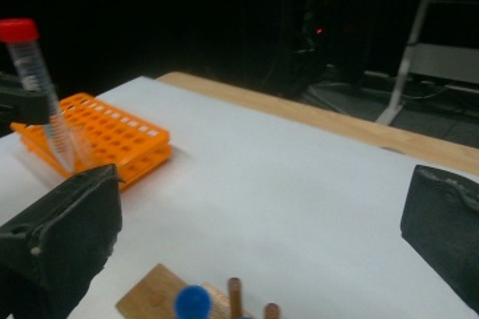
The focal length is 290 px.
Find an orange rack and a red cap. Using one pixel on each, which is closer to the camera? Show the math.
Orange rack: at (115, 137), depth: about 38.7 cm
Red cap: at (16, 29), depth: about 18.5 cm
Depths: 18.5 < 38.7
Answer: red cap
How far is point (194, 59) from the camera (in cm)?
174.9
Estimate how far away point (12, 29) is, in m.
0.18
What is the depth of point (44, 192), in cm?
37.9
